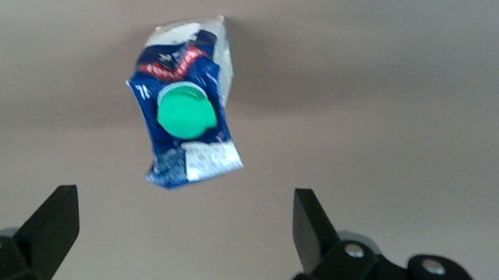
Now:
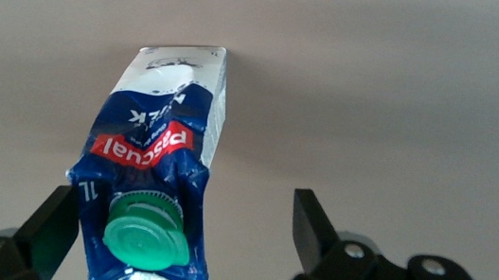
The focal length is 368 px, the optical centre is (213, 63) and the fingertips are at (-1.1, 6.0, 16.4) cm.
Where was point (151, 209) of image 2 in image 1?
[186, 92]
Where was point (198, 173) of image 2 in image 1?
[213, 67]
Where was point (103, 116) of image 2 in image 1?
[142, 58]
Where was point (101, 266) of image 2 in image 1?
[160, 143]
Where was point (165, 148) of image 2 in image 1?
[189, 62]
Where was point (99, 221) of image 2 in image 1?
[153, 112]
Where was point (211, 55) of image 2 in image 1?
[212, 18]
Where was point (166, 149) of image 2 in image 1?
[189, 62]
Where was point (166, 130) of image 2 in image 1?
[187, 53]
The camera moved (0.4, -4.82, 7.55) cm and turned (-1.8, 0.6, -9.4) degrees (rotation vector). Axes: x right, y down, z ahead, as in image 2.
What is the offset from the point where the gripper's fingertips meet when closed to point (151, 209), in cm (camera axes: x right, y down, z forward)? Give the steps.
Same point in image 1: (186, 92)
Lens distortion: small
Corrected for the turn = (186, 92) rotated by (1.8, -0.6, 9.4) degrees = (179, 75)
Parallax in y = 75 - 209 = -134 px
Pixels from centre = 75 - 63 = 12 px
Depth = (focal length * move down - pixels from centre * move ahead) / parallax = (368 * (-4.82) - 12 * 7.55) / (-134) = (-1773.76 - 90.6) / (-134) = -1864.36 / (-134) = 13.9 cm
Right of the camera = (x - centre x) * depth / focal length = (151 - 213) * 13.9 / 368 = -2.3 cm
Down from the camera = (y - centre y) * depth / focal length = (209 - 63) * 13.9 / 368 = 5.5 cm
Offset = (right, down, depth) - fingertips = (-2.3, 5.5, 13.9) - (-1.1, 6.0, 16.4) = (-1.2, -0.5, -2.5) cm
Between the fingers? yes
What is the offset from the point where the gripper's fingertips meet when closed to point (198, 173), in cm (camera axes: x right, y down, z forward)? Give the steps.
Same point in image 1: (213, 67)
Lens distortion: small
Corrected for the turn = (213, 67) rotated by (1.8, -0.6, 9.4) degrees = (209, 55)
Parallax in y = 55 - 173 = -118 px
Pixels from centre = 55 - 63 = -8 px
Depth = (focal length * move down - pixels from centre * move ahead) / parallax = (368 * (-4.82) - (-8) * 7.55) / (-118) = (-1773.76 - (-60.4)) / (-118) = -1713.36 / (-118) = 14.5 cm
Right of the camera = (x - centre x) * depth / focal length = (198 - 213) * 14.5 / 368 = -0.6 cm
Down from the camera = (y - centre y) * depth / focal length = (173 - 63) * 14.5 / 368 = 4.3 cm
Offset = (right, down, depth) - fingertips = (-0.6, 4.3, 14.5) - (-1.1, 6.0, 16.4) = (0.5, -1.7, -1.9) cm
Between the fingers? no
